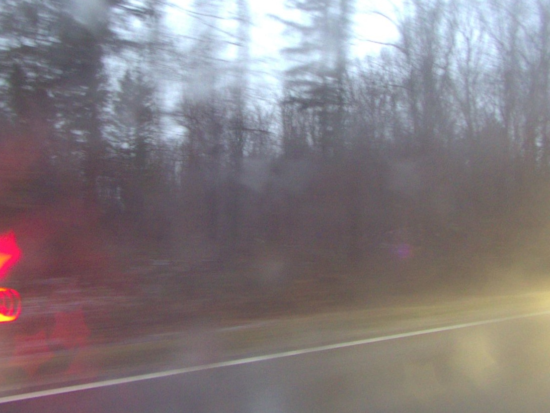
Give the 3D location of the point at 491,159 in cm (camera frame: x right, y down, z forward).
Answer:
(1270, -267, 3102)

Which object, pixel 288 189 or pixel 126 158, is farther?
pixel 288 189

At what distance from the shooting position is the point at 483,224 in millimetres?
20121

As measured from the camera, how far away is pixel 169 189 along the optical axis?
62.6ft

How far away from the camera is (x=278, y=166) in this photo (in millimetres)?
18003

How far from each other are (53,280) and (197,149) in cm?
1103

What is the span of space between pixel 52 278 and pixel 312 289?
37.0 feet

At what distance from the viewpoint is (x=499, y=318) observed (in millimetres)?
8739

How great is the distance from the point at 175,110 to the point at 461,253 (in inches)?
434

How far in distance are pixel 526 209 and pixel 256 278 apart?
48.5 feet

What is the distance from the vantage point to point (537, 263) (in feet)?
68.4

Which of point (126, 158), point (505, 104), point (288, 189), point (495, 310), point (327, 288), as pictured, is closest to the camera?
point (495, 310)

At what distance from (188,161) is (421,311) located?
7.04m

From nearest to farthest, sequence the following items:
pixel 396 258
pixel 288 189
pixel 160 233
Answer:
pixel 396 258
pixel 160 233
pixel 288 189

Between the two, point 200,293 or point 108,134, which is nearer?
point 200,293

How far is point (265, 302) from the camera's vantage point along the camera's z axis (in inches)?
492

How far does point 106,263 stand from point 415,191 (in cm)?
1829

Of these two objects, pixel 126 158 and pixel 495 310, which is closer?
pixel 495 310

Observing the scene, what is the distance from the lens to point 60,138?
18.7 metres

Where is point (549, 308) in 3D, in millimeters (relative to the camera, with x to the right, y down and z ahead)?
(4945, 1793, 9594)

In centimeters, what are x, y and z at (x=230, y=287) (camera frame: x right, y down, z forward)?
(-114, 196, 1229)

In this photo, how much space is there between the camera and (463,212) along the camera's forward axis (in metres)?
19.3

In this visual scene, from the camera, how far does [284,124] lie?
25977mm
